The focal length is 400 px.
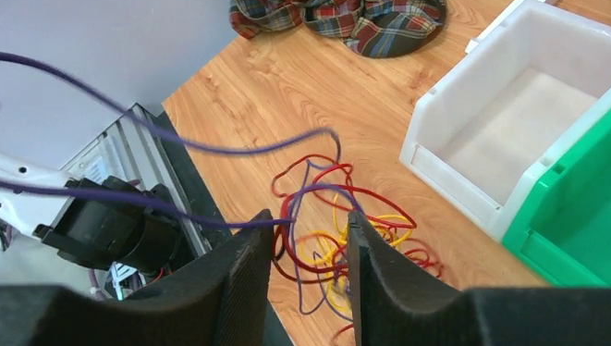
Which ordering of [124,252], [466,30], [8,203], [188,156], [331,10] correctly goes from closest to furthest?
[8,203] → [124,252] → [466,30] → [331,10] → [188,156]

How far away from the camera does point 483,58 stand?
344mm

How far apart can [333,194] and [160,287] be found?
359 millimetres

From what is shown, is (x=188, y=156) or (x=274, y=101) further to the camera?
(x=188, y=156)

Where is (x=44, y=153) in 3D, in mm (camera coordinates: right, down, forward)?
(-430, -33, 676)

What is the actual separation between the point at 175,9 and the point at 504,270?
589 millimetres

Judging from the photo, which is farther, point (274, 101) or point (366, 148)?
point (274, 101)

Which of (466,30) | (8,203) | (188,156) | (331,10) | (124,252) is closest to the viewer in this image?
(8,203)

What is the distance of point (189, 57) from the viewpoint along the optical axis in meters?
0.688

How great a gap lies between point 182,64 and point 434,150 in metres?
0.481

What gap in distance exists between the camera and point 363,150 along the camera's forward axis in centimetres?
44.3

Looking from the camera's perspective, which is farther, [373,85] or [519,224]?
[373,85]

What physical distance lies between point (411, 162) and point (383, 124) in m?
0.091

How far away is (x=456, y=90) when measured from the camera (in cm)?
34.8

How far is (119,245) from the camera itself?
1.318 ft

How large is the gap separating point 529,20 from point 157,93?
58.3 centimetres

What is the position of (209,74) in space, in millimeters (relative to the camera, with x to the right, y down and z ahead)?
(-154, -159, 647)

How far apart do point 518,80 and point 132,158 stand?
0.546 m

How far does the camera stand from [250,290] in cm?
10.2

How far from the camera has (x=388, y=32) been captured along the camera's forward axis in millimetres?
483

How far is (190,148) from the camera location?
22.82 inches

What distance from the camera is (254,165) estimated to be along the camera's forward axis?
50.8 cm

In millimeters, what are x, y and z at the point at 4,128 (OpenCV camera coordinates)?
(-457, -68, 624)
